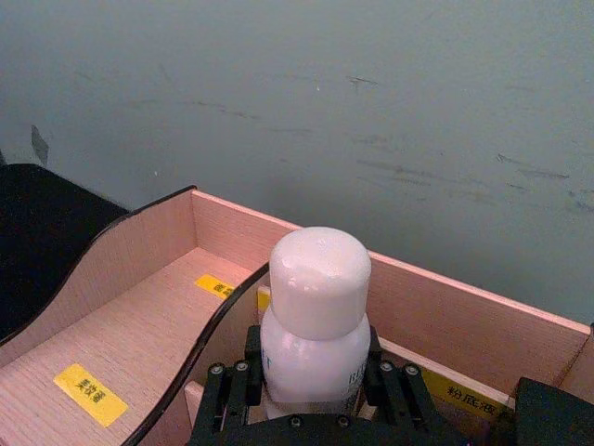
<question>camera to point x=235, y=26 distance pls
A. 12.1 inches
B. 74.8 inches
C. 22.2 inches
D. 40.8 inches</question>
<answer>A</answer>
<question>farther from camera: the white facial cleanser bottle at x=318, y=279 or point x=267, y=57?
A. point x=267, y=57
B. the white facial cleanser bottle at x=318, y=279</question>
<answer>A</answer>
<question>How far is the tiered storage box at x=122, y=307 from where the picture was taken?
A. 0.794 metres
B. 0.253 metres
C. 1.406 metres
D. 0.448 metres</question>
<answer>B</answer>
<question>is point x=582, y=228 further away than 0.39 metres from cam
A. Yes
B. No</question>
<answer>B</answer>
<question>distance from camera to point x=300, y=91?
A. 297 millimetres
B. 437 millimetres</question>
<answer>A</answer>
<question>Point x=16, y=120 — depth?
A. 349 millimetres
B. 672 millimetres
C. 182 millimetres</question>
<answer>B</answer>
